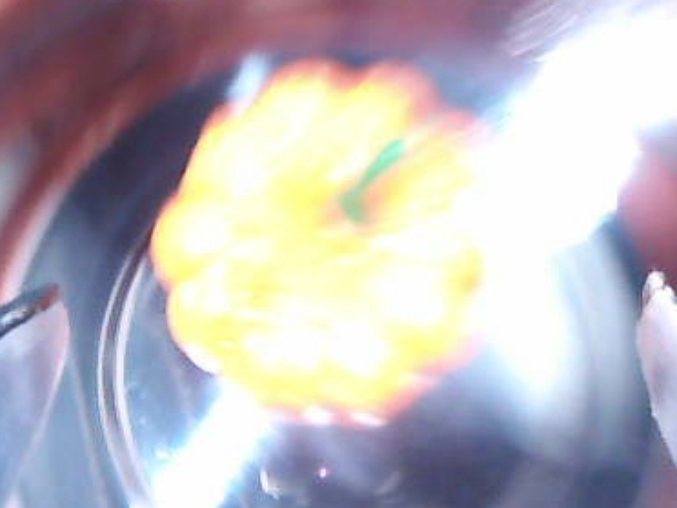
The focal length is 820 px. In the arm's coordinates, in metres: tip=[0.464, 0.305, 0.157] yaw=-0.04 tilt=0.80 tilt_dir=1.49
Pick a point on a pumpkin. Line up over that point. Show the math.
Pumpkin: at (313, 243)
Going straight down, the gripper lands at: (343, 351)
Error right in the picture: about -0.007 m
Error up in the picture: about 0.023 m
Picture right, in the arm's axes = (cos(yaw), sin(yaw)) = (cos(-0.04), sin(-0.04)) = (0.999, -0.040)
Picture up, in the arm's axes = (-sin(yaw), cos(yaw)) = (0.040, 0.999)
Move = error right * picture right + error up * picture up = -0.007 * (0.999, -0.040) + 0.023 * (0.040, 0.999) = (-0.006, 0.023) m
Target = tip + move = (0.464, 0.305) + (-0.006, 0.023) = (0.458, 0.328) m
Distance to move = sqrt((-0.006)^2 + 0.023^2) = 0.024 m
Lined up before the move (within 0.02 m)? 0.024 >= 0.02, so no
